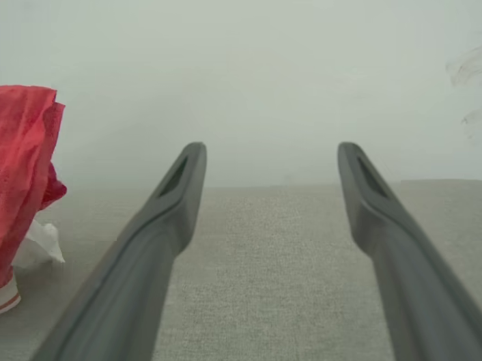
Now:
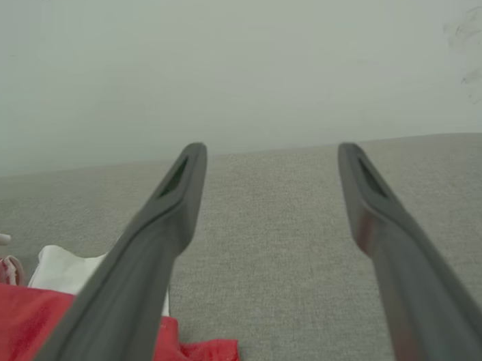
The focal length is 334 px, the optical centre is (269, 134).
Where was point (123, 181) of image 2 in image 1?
[89, 214]
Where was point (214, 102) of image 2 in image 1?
[200, 125]
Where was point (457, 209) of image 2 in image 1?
[463, 280]
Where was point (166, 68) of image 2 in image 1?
[151, 86]
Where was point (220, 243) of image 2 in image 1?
[190, 309]
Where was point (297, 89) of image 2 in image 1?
[289, 118]
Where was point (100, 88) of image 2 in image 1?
[77, 102]
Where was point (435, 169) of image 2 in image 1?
[437, 226]
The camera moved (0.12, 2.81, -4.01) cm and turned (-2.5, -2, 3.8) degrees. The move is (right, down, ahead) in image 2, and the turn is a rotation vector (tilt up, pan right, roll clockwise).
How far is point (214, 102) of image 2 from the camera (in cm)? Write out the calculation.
In image 1: (200, 125)
Lens distortion: small
With the camera's turn undone = (200, 125) rotated by (2.5, 2, -3.8) degrees = (211, 115)
Shift in y = 115 - 102 = 13 px
Pixels from centre = 115 - 134 = -19 px
Depth = (focal length · move down - pixels from centre · move ahead) / shift = (334 · 2.81 - (-19) · (-4.01)) / 13 = (938.54 - 76.19) / 13 = 862.35 / 13 = 66.3 cm
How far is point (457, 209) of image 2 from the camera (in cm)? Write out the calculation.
In image 1: (463, 280)
Lens distortion: small
With the camera's turn undone = (463, 280) rotated by (2.5, 2, -3.8) degrees = (484, 252)
Shift in y = 252 - 209 = 43 px
Pixels from centre = 252 - 134 = 118 px
Depth = (focal length · move down - pixels from centre · move ahead) / shift = (334 · 2.81 - 118 · (-4.01)) / 43 = (938.54 - (-473.18)) / 43 = 1411.72 / 43 = 32.8 cm
